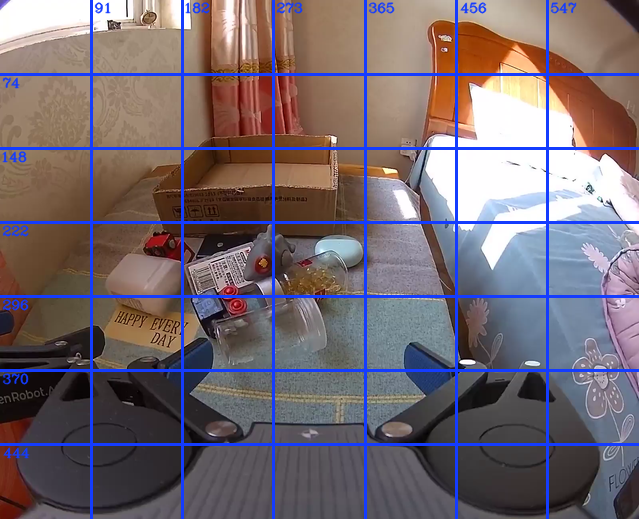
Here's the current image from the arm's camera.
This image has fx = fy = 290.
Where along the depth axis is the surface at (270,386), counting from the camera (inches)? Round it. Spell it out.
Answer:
Ten inches
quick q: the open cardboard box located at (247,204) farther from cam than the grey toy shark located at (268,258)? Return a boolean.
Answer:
True
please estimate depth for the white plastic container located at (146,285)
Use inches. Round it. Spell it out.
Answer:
Eleven inches
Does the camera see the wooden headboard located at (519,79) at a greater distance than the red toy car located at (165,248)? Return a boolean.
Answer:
True
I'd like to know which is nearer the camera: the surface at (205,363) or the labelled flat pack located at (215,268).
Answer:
The surface at (205,363)
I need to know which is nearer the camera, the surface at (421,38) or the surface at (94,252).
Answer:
The surface at (94,252)
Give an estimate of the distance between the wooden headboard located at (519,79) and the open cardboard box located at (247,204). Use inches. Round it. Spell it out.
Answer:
Sixty-three inches
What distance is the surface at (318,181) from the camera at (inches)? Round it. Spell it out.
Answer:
Twenty inches
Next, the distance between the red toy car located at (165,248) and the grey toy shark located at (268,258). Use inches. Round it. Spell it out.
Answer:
Five inches
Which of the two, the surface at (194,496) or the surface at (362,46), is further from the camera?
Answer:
The surface at (362,46)
